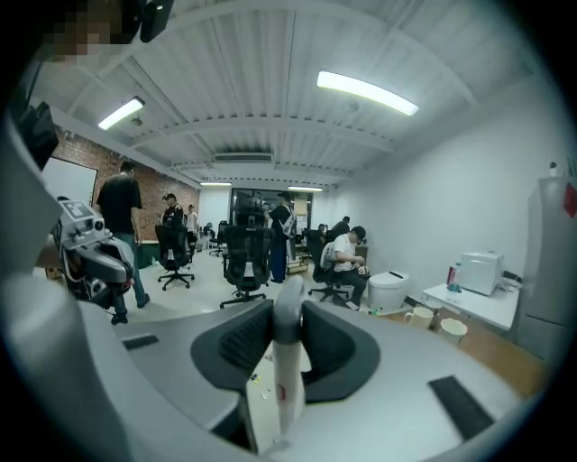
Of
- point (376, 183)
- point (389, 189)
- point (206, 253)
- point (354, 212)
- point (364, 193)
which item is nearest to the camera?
point (389, 189)

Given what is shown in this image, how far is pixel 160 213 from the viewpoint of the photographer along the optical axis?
3.171 meters

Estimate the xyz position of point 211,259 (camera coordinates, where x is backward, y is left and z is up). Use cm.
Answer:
(-373.4, 227.8, -88.8)

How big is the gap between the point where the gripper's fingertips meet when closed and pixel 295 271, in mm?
3224

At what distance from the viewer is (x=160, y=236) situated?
1.644 m

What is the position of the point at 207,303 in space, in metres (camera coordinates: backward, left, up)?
(-1.608, 1.109, -1.029)

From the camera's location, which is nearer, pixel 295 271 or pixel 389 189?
pixel 389 189

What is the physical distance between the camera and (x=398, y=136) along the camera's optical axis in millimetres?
1839

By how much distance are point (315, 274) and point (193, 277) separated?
7.452ft

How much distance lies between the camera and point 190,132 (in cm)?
186.2

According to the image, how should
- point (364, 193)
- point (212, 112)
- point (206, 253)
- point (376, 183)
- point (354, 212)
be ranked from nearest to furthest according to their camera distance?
point (212, 112) → point (376, 183) → point (364, 193) → point (354, 212) → point (206, 253)

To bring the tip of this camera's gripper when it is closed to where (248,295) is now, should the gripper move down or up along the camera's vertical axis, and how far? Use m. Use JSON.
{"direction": "down", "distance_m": 0.813}

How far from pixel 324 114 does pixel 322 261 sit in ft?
7.677

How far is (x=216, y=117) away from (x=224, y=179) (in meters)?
2.840

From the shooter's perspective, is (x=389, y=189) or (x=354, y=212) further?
(x=354, y=212)

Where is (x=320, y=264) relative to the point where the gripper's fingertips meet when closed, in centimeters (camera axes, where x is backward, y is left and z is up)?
(-191.9, -51.4, -48.5)

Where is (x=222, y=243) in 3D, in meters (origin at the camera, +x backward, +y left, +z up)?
(-4.519, 2.294, -0.471)

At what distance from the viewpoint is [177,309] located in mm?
1305

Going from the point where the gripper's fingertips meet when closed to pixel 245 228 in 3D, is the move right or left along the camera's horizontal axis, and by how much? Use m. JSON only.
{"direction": "left", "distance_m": 0.402}

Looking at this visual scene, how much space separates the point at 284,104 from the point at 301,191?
11.070 ft

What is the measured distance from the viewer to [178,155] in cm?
289.1

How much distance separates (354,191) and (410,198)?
2.032m

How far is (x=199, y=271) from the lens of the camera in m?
2.693

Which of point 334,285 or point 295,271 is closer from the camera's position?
point 334,285

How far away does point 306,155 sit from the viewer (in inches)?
126.57

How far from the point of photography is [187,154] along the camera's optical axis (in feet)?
9.648

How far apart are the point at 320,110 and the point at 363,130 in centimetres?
90.9
